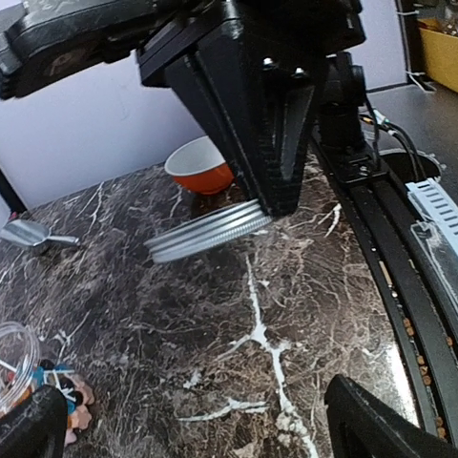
what sideways move puts the gripper in line with the round silver lid at pixel (234, 221)? Tell me briefly.
Answer: Just about 16 mm right.
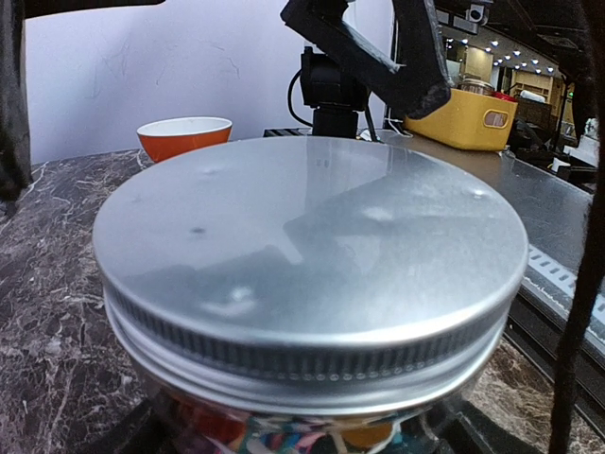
what sideways move puts the gripper in line with the lid at pixel (288, 269)? Tell me briefly.
Answer: Just about 3 mm left.
